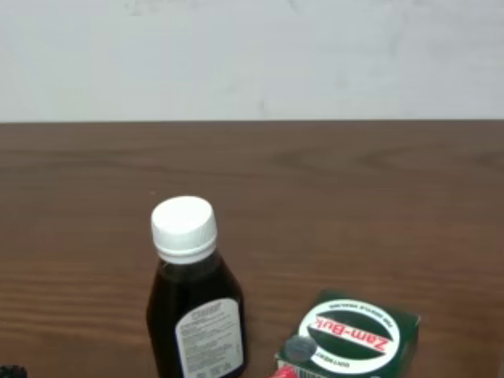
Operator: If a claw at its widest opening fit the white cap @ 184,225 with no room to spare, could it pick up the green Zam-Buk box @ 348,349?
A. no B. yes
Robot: A
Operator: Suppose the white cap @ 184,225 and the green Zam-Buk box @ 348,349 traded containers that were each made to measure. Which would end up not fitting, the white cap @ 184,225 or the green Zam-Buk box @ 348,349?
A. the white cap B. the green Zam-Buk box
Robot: B
